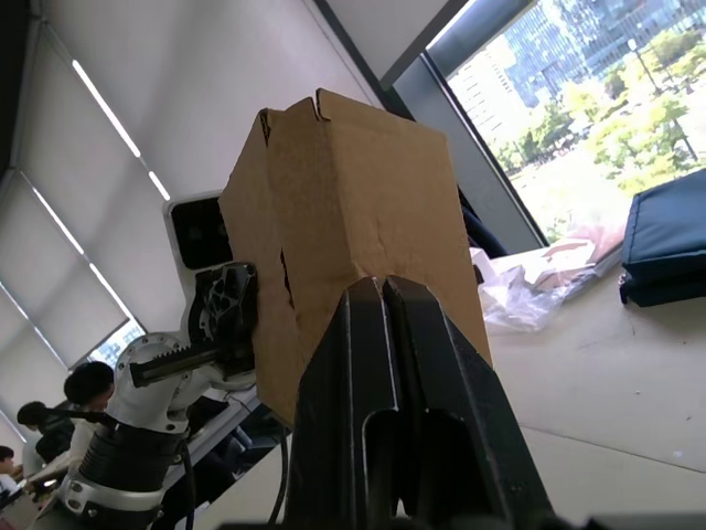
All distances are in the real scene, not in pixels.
Query: What's the length of the vector from the spot at pixel <168, 357> to the spot at pixel <392, 162>? Tell me briefly.
Result: Estimated: 152 mm.
Query: Looking at this photo, is the spot at pixel <526, 335> farther from the camera than the spot at pixel <392, 162>? Return a boolean.
Result: true
Query: The spot at pixel <267, 292> from the spot at pixel <299, 399>, distance? Tell me briefly.
Result: About 91 mm.
Query: distance from camera to the spot at pixel <267, 292>? Tell me briefly.
Result: Close to 154 mm.
